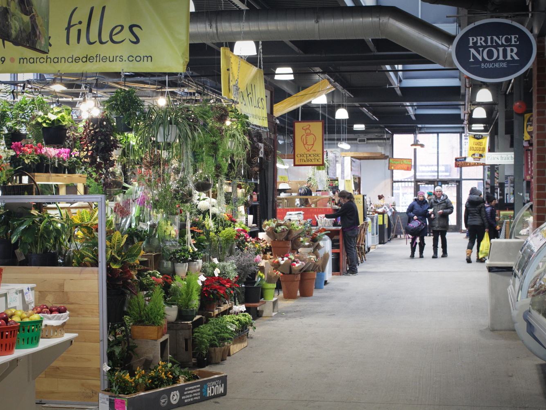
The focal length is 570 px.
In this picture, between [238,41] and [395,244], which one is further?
[395,244]

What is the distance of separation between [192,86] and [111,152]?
1548mm

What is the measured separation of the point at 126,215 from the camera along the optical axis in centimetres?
492

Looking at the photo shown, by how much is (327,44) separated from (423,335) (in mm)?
6236

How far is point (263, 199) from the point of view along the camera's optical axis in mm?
9936

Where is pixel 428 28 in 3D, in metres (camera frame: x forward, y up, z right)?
(7.73, 2.37, 2.09)

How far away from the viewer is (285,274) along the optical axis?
845cm

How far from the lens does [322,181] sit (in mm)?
17160

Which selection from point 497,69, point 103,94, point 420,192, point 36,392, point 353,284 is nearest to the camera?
point 36,392

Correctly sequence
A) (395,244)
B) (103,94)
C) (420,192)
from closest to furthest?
(103,94), (420,192), (395,244)

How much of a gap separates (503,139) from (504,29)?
7.67 m

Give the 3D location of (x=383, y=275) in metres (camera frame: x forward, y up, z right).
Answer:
(11.02, -1.35, 2.12)

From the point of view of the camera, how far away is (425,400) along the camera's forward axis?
13.4ft

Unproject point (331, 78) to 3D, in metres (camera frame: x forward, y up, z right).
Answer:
(13.36, 2.94, 1.36)

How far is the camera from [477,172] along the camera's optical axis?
24.3 metres

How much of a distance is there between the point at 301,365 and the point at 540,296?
211 cm

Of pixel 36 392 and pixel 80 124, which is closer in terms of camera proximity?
pixel 36 392

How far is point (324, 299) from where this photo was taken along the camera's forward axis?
27.9 feet

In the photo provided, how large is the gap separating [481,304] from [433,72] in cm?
919

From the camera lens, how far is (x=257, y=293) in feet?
22.5

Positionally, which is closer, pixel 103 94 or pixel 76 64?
pixel 76 64

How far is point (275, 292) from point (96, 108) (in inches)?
182

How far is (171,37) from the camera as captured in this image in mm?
4142
